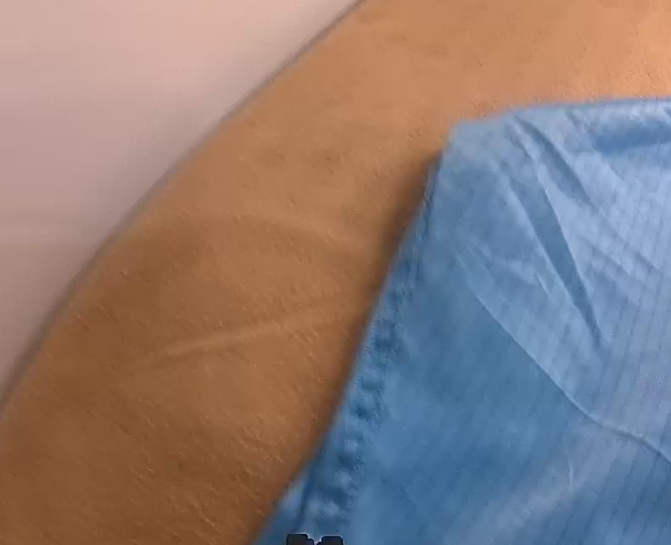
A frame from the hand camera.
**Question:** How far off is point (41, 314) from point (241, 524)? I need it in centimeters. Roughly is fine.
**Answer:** 14 cm

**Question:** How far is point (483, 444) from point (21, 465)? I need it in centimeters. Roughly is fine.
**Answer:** 16 cm

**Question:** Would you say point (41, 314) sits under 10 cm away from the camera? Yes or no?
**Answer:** no

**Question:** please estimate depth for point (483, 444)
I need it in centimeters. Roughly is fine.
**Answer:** 12 cm

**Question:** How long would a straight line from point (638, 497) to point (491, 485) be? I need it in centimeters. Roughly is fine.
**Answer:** 4 cm

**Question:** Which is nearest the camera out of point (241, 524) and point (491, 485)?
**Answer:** point (491, 485)

